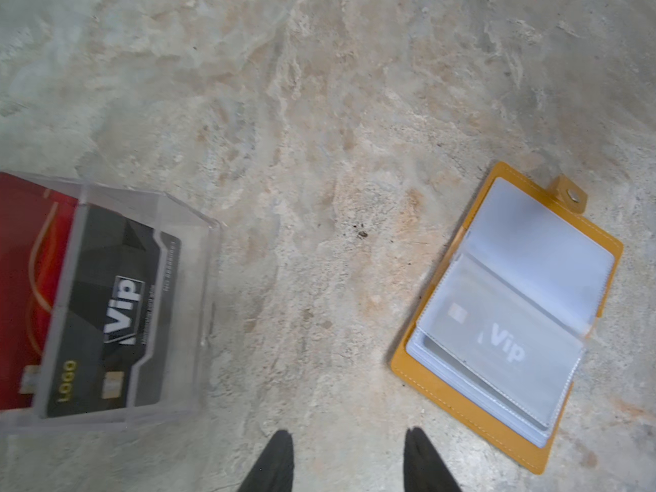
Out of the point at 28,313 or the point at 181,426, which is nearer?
the point at 28,313

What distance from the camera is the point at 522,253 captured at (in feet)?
0.718

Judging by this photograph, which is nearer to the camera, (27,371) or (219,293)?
(27,371)

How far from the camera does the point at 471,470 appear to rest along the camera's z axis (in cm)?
19.0

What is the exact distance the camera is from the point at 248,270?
21.3 cm

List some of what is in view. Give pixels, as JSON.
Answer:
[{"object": "clear plastic box", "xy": [195, 307]}]

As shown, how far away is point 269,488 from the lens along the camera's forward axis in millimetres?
71

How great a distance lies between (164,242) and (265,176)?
0.073 meters

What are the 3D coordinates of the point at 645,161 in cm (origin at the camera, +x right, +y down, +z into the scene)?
(25.1, -6.2, 25.4)

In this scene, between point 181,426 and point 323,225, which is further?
point 323,225

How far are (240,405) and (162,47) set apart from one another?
0.237 meters

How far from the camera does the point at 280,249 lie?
0.218 meters

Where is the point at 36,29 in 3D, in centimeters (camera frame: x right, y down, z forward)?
(-20.3, -14.2, 25.2)

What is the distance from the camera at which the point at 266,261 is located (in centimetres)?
21.6

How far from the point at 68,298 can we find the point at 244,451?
0.369ft

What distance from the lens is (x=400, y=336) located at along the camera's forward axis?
0.682 feet

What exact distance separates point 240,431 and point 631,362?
0.251m

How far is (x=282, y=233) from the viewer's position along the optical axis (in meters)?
0.221
